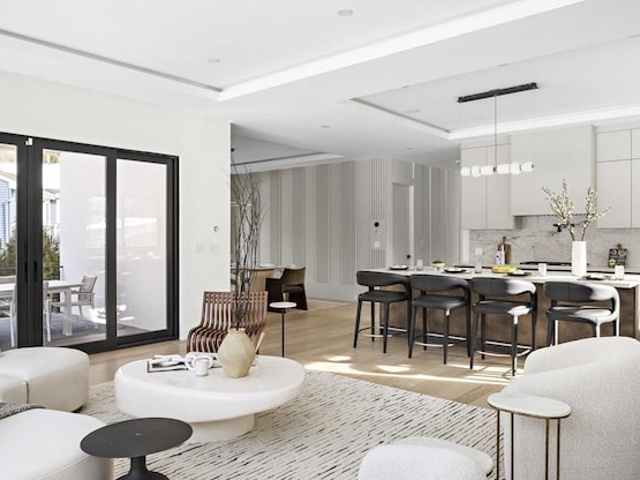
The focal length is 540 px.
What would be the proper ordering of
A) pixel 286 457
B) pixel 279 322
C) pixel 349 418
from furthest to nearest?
pixel 279 322, pixel 349 418, pixel 286 457

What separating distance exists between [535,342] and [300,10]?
388 centimetres

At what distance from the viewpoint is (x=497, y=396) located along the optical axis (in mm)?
2437

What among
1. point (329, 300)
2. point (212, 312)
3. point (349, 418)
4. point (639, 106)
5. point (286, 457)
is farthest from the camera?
point (329, 300)

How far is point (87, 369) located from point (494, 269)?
4.23 metres

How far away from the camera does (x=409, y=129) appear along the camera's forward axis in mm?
7797

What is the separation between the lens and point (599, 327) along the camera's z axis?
4546mm

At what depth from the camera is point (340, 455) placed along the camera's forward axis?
124 inches

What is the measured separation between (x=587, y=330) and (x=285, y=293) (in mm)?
4862

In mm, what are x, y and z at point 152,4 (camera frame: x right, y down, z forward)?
(-1184, -1671, 3841)

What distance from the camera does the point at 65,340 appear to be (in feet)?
18.5

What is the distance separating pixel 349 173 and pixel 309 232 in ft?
5.05

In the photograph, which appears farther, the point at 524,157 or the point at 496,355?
the point at 524,157

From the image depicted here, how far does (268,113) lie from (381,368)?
3.36 m

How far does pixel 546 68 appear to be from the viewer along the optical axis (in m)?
5.38

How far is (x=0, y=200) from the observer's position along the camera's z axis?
5.12 meters

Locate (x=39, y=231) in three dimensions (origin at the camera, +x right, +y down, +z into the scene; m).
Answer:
(-2.77, -0.09, 5.38)

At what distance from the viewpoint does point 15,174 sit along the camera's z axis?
5.23 m

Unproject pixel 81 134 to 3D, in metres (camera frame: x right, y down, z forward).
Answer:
(-2.47, -1.09, 5.62)

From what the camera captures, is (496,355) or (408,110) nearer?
(496,355)

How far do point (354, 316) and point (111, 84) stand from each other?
486cm

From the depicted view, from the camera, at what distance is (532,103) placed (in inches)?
264
